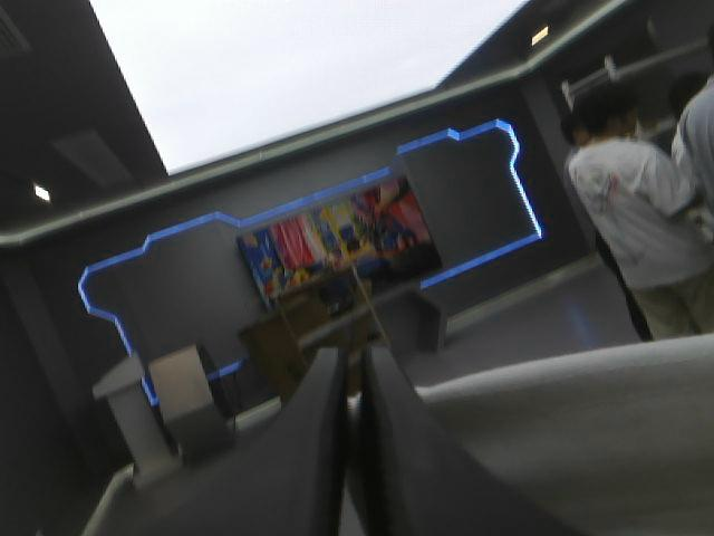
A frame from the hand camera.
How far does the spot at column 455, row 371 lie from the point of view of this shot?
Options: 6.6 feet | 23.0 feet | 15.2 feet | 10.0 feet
15.2 feet
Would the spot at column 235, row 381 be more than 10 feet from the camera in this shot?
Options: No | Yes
Yes
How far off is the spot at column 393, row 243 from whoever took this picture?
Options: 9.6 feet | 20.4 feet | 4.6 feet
20.4 feet
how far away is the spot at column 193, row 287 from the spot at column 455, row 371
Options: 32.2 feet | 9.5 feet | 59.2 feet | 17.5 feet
9.5 feet
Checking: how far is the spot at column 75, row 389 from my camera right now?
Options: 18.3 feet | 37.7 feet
18.3 feet
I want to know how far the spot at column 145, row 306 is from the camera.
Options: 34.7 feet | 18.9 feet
18.9 feet
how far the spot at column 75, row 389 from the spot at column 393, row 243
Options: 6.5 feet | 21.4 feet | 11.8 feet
11.8 feet
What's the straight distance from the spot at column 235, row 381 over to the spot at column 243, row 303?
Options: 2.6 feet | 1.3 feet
2.6 feet
